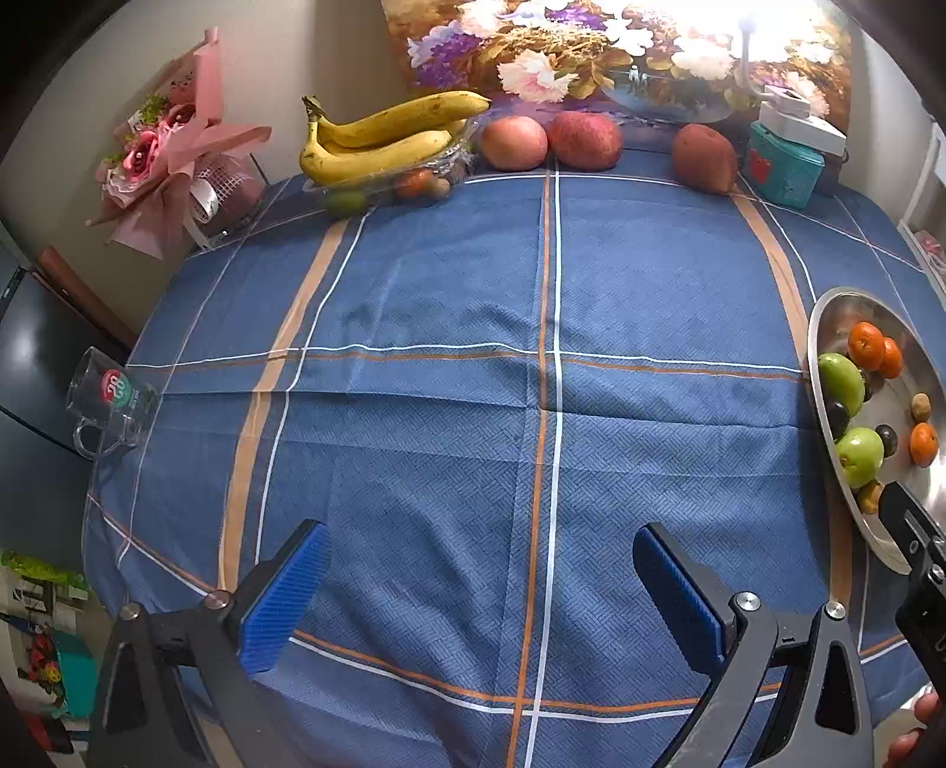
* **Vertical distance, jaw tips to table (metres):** 0.07
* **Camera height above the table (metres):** 0.20
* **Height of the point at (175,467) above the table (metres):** 0.00
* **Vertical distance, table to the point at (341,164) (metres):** 0.07
